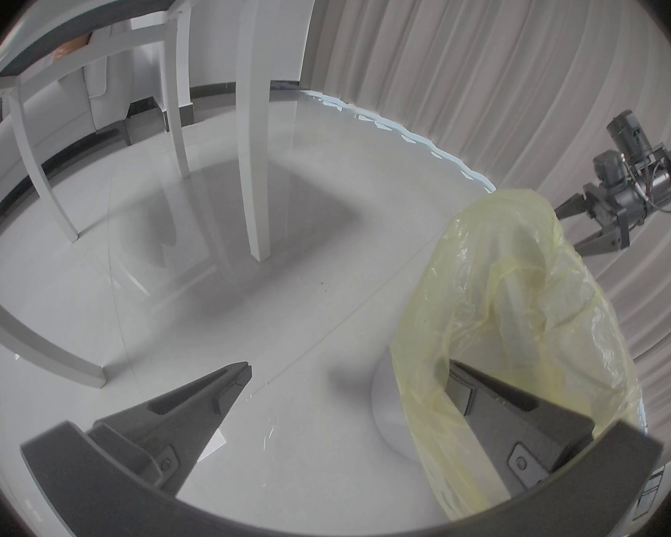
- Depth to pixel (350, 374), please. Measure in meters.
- About 0.259 meters from the camera.
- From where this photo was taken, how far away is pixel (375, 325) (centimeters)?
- About 31.1 centimeters from the camera.
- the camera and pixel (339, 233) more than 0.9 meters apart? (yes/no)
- no
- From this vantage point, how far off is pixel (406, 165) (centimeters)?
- 75.7 centimeters from the camera.
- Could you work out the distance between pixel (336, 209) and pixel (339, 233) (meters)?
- My estimate is 0.083 meters.
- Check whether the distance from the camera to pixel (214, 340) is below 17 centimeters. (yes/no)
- no
